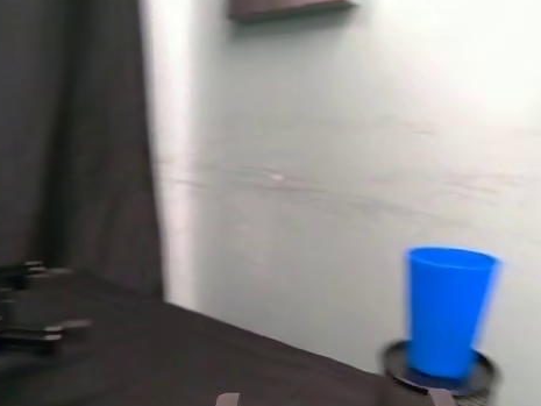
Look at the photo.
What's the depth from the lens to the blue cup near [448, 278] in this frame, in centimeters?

29.3

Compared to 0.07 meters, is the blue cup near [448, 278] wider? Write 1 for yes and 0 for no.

0

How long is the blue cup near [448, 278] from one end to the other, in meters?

0.097

